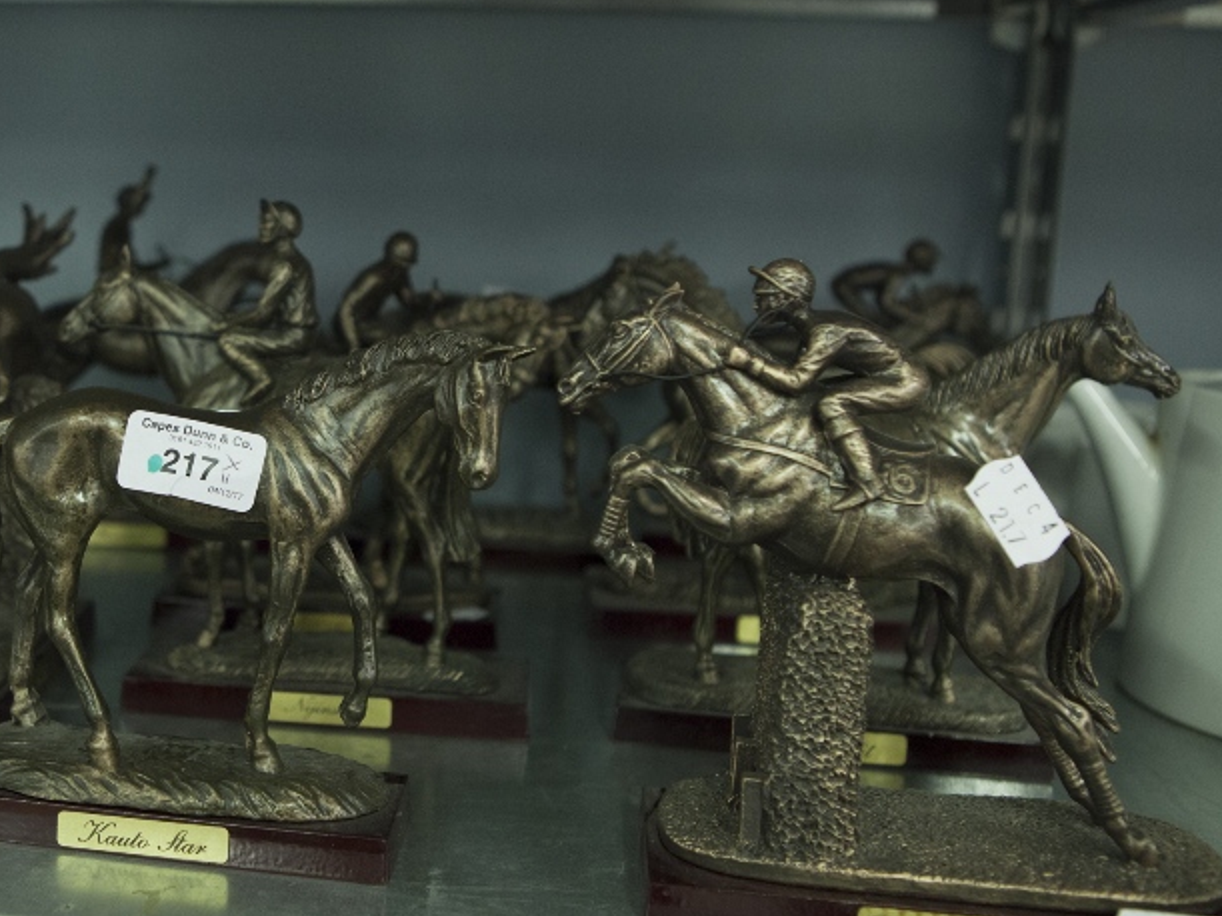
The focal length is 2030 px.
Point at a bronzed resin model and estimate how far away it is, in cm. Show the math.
Location: (829, 647)
Edges: (613, 329), (1093, 905)
Apparent size = √((1093 - 613)² + (905 - 329)²) = 750 px
Actual size ≈ 17.4 cm
Distance = focal length × actual size / apparent size = 2030 × 17.4 / 750 = 47.1 cm
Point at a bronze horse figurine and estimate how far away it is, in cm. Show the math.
Location: (867, 541)
Edges: (591, 349), (1155, 845)
Apparent size = √((1155 - 591)² + (845 - 349)²) = 751 px
Actual size ≈ 17.3 cm
Distance = focal length × actual size / apparent size = 2030 × 17.3 / 751 = 46.8 cm
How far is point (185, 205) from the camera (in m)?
0.830
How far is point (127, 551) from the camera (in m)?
0.782
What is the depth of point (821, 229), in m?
0.798
